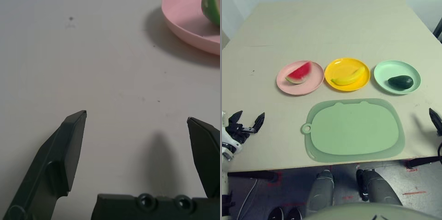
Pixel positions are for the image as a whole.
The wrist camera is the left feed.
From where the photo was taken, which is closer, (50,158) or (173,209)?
(173,209)

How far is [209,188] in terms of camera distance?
0.09 meters

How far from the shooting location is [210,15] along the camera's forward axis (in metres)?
0.21

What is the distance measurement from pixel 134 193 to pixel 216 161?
6.3 cm

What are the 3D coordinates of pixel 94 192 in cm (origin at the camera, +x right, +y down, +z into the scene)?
(-1.1, 5.9, 12.9)

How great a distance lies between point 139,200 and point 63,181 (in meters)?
0.04

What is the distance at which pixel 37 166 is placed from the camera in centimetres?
7.8

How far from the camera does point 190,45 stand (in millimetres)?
214

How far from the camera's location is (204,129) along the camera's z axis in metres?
0.10

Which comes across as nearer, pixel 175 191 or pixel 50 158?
pixel 50 158

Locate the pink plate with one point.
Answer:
(214, 38)

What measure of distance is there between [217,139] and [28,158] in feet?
0.45

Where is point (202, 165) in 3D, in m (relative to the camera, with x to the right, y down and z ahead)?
(0.053, 0.032, 0.099)

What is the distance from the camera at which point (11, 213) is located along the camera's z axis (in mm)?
63

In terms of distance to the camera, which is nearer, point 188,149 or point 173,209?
point 173,209

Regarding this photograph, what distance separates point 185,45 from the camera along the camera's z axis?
213mm

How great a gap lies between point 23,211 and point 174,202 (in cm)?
5.1

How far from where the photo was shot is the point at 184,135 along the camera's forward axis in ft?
0.47
